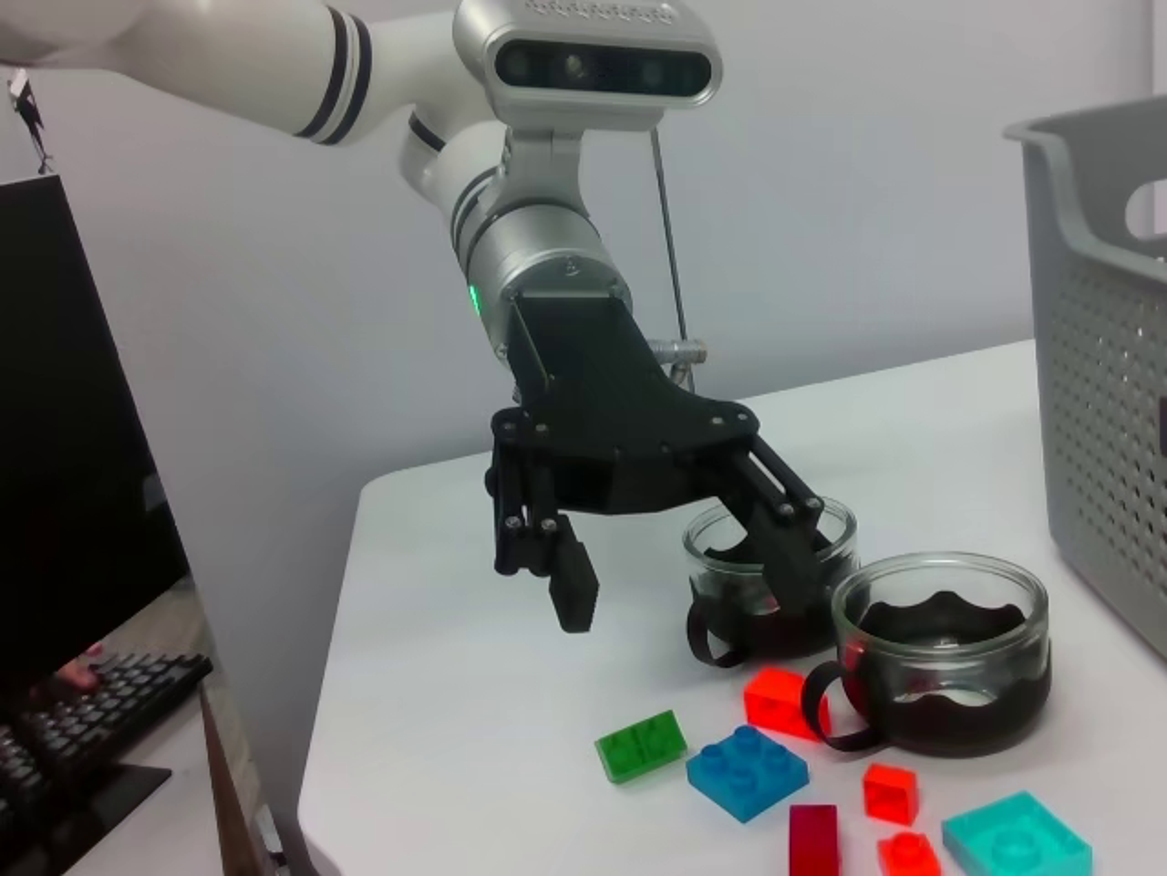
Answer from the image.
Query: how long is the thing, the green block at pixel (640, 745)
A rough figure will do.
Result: roughly 33 mm
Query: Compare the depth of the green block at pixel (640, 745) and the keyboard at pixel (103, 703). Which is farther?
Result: the keyboard
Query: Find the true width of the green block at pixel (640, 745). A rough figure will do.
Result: roughly 18 mm
